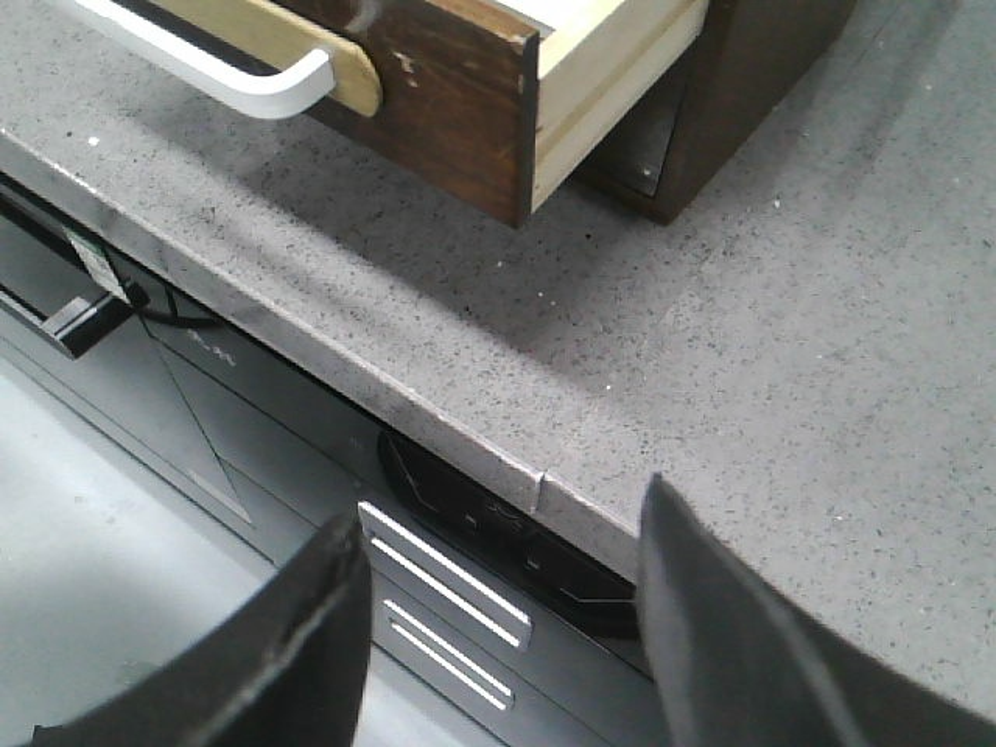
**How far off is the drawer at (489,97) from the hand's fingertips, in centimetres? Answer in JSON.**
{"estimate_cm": 16.0}

